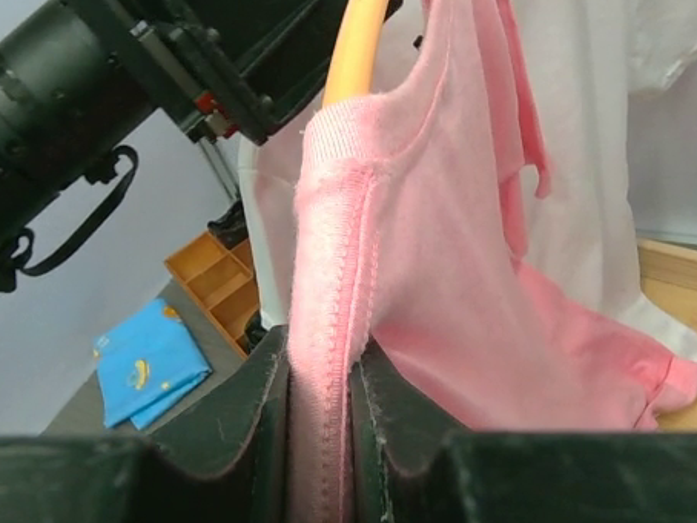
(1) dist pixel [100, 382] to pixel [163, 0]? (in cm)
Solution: 77.8
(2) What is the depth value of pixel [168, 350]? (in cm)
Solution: 86.2
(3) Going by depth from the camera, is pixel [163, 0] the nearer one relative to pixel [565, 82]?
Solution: yes
